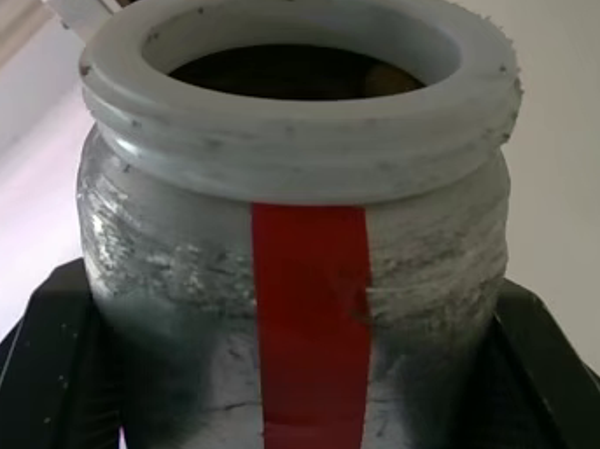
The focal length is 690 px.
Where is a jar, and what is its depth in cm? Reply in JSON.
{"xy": [298, 257], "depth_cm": 5.8}
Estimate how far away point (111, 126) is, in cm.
6.0
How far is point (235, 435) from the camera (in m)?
0.069
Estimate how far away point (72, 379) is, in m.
0.064
